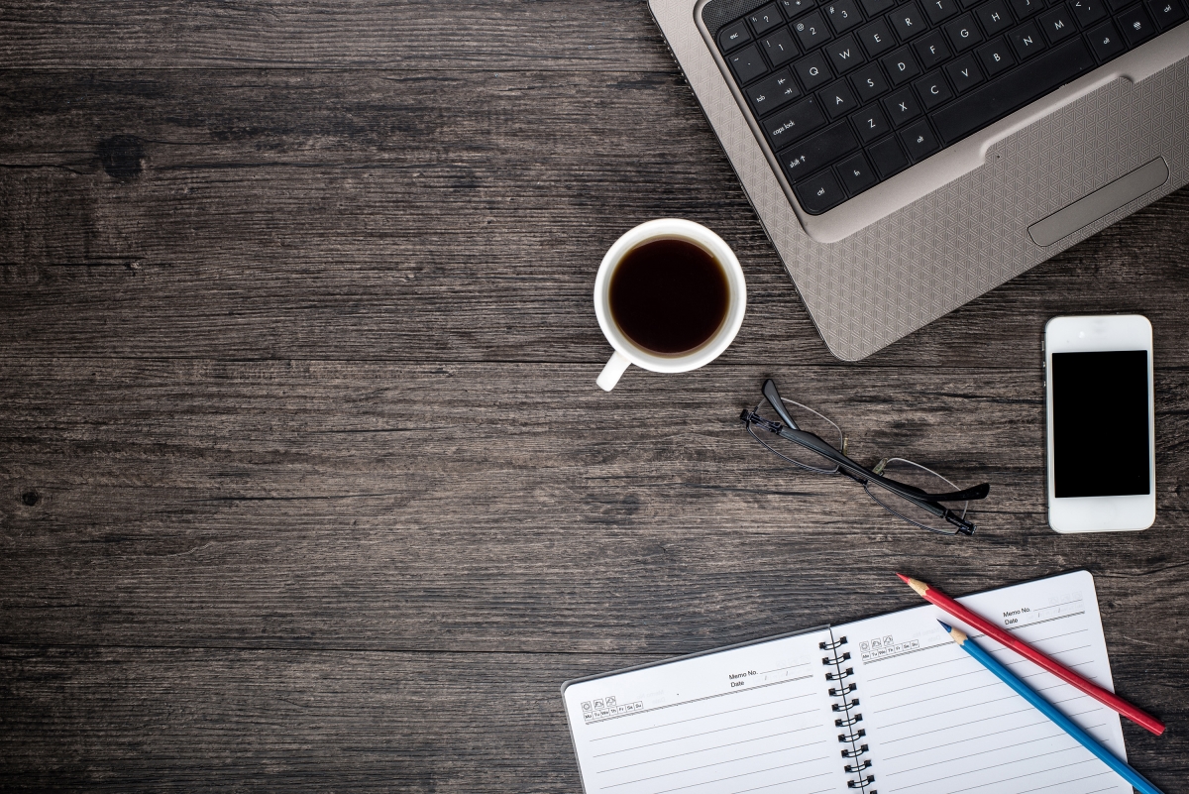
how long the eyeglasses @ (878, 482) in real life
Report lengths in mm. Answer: I make the eyeglasses @ (878, 482) about 142 mm.
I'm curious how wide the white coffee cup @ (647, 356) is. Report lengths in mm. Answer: Close to 76 mm.
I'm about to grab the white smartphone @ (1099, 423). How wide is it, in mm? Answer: About 58 mm.
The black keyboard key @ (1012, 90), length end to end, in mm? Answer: Around 86 mm, longest side.
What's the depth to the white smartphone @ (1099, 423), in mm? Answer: About 442 mm.
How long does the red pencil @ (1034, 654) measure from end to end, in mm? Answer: I'd say 169 mm.
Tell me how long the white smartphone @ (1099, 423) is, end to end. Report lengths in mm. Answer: I'd guess 118 mm.
